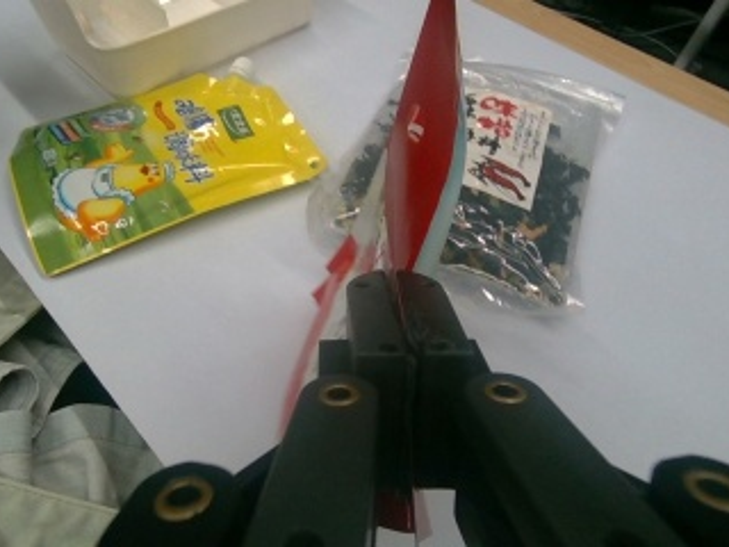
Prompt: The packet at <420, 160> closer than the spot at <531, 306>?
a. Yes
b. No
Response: a.

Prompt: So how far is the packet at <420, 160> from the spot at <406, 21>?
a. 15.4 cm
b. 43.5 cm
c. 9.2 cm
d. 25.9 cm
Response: b.

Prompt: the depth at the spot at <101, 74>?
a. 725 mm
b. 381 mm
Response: b.

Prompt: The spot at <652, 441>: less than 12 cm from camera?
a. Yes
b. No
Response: b.

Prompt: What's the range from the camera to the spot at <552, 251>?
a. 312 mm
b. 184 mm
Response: a.

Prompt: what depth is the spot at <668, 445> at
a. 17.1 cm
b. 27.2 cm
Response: b.

